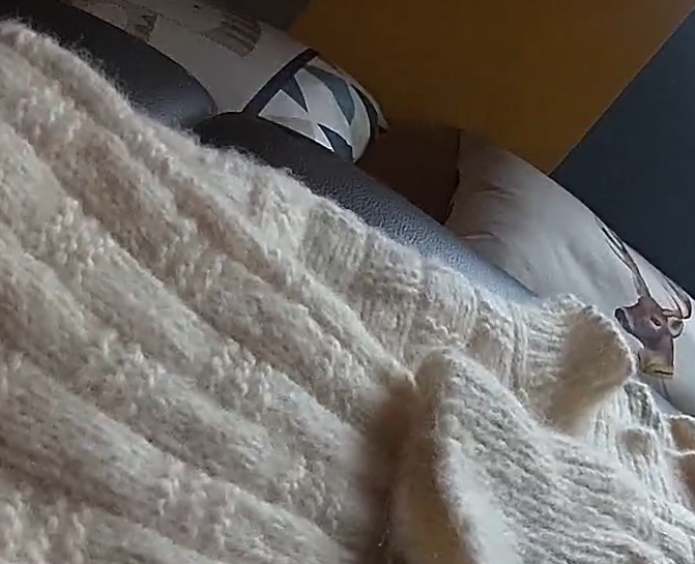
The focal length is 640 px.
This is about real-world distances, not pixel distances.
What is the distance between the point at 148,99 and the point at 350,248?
0.459 ft

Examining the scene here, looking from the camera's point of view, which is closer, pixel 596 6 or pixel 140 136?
pixel 140 136

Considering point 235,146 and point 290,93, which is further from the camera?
point 290,93

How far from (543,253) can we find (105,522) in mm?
615

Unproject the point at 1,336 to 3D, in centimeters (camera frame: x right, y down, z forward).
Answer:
(-5.4, 0.5, 9.0)

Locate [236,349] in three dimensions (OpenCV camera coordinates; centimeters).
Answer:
(-2.1, 1.2, 12.2)

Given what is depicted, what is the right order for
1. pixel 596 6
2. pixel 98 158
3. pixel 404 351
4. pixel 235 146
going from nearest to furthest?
pixel 98 158, pixel 404 351, pixel 235 146, pixel 596 6

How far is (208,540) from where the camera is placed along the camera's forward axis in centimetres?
9.3

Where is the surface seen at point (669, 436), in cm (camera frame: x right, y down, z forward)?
(14.8, 6.7, 26.2)

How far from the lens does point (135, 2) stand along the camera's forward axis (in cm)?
55.2

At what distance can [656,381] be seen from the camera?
0.635 m

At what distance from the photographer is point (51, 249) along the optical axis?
102 mm

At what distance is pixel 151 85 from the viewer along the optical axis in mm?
275

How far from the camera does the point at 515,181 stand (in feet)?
2.368

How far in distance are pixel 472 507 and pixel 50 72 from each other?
123 millimetres

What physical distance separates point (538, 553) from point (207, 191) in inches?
4.14

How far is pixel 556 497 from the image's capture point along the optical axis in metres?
0.142

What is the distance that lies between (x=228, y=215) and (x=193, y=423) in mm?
46

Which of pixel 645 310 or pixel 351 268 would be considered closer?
pixel 351 268

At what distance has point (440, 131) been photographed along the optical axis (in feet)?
2.655

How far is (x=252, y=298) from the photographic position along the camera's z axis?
13.0 centimetres

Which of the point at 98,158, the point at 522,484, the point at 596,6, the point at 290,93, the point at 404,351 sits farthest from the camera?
the point at 596,6

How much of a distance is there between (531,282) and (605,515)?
491 mm
